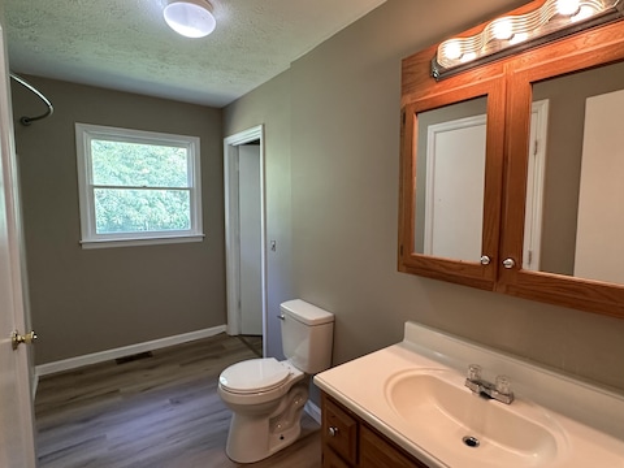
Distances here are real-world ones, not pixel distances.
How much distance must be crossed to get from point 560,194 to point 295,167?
1.61m

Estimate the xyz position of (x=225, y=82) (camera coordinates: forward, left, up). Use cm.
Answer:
(275, 67, 118)

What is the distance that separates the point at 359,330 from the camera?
6.18 ft

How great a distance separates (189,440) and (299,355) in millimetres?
840

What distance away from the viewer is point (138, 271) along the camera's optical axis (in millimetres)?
3239

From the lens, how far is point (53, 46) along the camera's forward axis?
217cm

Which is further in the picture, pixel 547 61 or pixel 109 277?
pixel 109 277

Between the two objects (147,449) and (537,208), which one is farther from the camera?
(147,449)

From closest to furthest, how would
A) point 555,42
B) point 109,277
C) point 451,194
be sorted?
point 555,42 → point 451,194 → point 109,277

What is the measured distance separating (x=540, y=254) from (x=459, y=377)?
548 mm

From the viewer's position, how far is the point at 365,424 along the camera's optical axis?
1130mm

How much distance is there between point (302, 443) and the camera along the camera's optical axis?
212cm

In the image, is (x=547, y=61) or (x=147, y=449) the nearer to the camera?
(x=547, y=61)

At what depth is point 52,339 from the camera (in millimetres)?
2923

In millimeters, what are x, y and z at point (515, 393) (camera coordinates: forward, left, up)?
(1170, -696, -544)

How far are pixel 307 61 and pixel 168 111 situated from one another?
5.51ft

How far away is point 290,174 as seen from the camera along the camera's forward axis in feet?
8.01

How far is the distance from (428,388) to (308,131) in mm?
1579

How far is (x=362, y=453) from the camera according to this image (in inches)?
45.4

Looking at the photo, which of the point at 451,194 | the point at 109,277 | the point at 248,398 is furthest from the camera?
the point at 109,277

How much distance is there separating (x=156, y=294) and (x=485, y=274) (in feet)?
9.85

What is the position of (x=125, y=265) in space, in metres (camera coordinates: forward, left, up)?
(3.18, 1.65, -0.28)

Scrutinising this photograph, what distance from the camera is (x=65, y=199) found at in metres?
2.88
